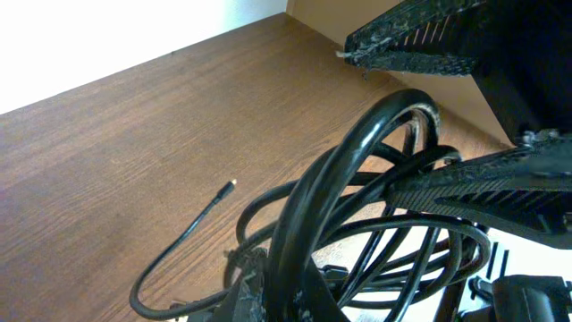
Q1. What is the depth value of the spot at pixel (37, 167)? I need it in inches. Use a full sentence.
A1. In this image, the depth of the spot at pixel (37, 167) is roughly 17.3 in.

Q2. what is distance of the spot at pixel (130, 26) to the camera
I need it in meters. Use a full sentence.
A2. The spot at pixel (130, 26) sits 0.570 m from the camera.

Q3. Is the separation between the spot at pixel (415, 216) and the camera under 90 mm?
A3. No

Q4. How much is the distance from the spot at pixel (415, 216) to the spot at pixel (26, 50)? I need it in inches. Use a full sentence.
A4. Measured in 3D, the distance from the spot at pixel (415, 216) to the spot at pixel (26, 50) is 24.1 in.

